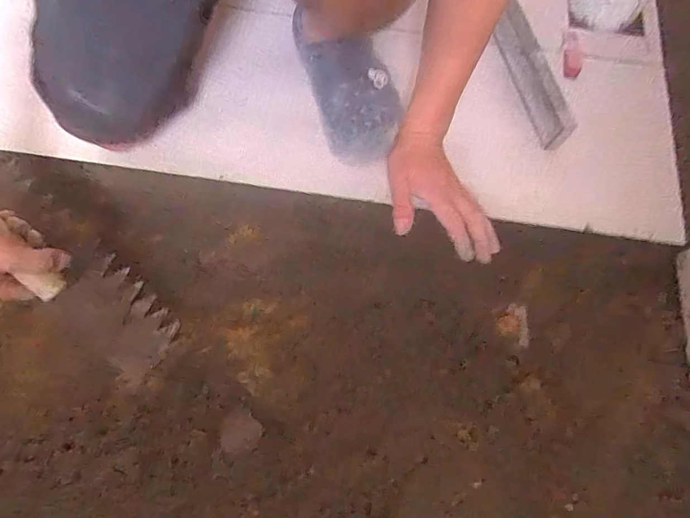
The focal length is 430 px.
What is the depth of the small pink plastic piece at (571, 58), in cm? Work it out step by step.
Edge pixels: (573, 30), (572, 79)
Actual size ≈ 7.3 cm
Apparent size = √((573 - 572)² + (79 - 30)²) = 49 px
Distance = focal length × actual size / apparent size = 430 × 7.3 / 49 = 64.1 cm
